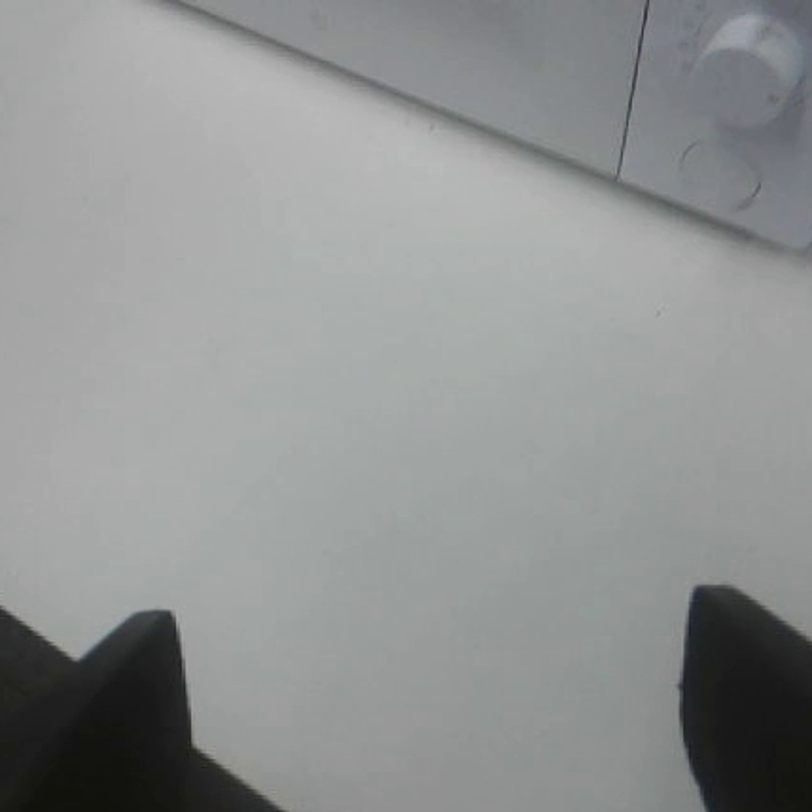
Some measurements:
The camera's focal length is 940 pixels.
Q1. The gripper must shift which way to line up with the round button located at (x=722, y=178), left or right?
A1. Right

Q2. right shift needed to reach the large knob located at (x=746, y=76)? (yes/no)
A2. Yes

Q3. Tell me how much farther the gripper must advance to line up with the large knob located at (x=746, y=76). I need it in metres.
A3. 0.265 metres

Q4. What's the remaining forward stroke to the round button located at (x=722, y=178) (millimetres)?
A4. 311 millimetres

